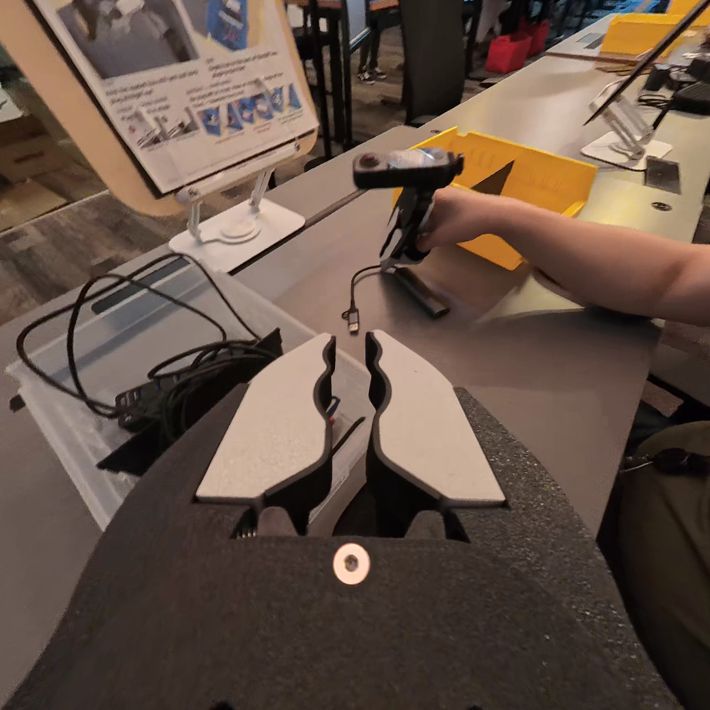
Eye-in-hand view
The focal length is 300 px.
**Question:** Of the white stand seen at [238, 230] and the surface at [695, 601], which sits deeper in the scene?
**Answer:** The white stand seen at [238, 230].

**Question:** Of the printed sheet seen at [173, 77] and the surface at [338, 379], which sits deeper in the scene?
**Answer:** The printed sheet seen at [173, 77].

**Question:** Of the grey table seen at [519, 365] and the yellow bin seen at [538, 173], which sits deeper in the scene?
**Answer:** The yellow bin.

